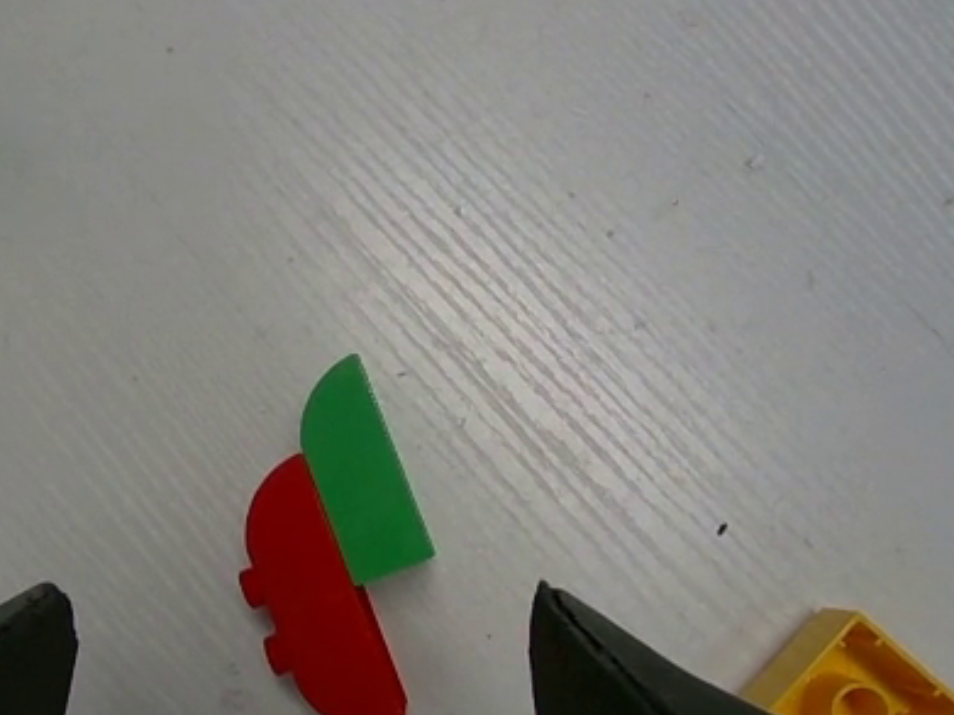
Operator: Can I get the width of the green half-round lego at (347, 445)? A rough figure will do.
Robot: 18 mm
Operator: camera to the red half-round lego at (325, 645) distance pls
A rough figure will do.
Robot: 206 mm
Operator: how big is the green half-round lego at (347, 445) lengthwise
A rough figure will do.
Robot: 44 mm
